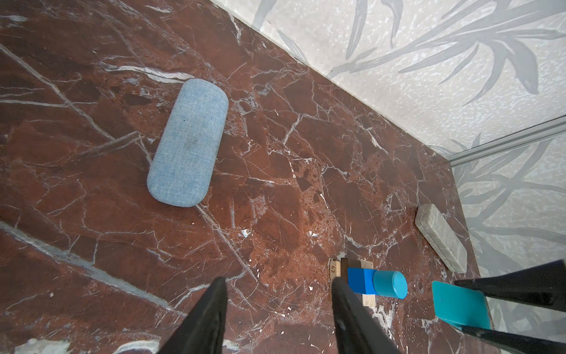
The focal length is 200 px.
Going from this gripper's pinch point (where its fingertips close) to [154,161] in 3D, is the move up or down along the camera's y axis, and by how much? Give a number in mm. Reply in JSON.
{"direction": "up", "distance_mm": 66}

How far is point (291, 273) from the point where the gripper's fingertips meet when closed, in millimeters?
202

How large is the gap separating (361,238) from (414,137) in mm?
493

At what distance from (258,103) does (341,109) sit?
0.220m

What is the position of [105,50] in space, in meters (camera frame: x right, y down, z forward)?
(-0.215, -0.144, 0.242)

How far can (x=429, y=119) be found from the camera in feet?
2.004

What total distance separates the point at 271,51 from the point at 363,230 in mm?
376

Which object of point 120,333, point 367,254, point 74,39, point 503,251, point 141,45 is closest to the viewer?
point 120,333

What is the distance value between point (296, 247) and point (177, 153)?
0.199m

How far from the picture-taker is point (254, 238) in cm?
26.7

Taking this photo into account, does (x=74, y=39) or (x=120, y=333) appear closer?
(x=120, y=333)

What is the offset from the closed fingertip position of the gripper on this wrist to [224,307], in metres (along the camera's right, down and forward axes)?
(-0.026, 0.006, -0.003)

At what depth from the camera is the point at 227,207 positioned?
26.1 cm

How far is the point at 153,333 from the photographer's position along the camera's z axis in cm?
18.9

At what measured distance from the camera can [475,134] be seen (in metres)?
0.647

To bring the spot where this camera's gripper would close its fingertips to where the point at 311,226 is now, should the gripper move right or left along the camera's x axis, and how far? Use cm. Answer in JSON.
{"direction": "right", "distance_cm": 4.8}

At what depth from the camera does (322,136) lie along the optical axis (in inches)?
15.77

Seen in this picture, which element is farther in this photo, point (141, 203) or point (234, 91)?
point (234, 91)

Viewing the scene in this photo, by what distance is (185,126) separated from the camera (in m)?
0.225

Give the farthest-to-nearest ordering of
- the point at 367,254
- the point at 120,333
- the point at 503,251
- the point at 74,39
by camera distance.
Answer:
the point at 503,251, the point at 367,254, the point at 74,39, the point at 120,333

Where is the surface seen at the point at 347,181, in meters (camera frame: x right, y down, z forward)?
(0.131, 0.009, 0.399)

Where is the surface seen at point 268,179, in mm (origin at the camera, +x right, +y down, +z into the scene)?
(-21, 5, 306)

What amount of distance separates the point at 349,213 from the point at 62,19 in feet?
1.546

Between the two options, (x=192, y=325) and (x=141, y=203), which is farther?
(x=141, y=203)

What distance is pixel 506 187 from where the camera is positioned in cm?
62.4

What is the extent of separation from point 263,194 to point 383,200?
0.294 metres

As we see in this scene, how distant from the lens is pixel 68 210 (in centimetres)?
18.5
